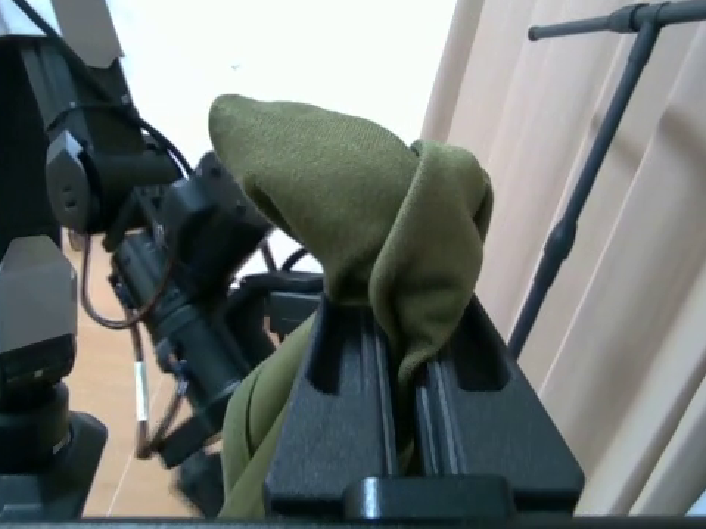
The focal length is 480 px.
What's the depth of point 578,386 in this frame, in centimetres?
71.7 centimetres
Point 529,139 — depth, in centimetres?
88.0 centimetres
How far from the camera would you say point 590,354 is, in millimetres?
702 millimetres
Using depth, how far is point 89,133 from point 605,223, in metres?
0.699 metres
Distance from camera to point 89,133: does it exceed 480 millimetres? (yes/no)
no
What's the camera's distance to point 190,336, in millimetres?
327 millimetres
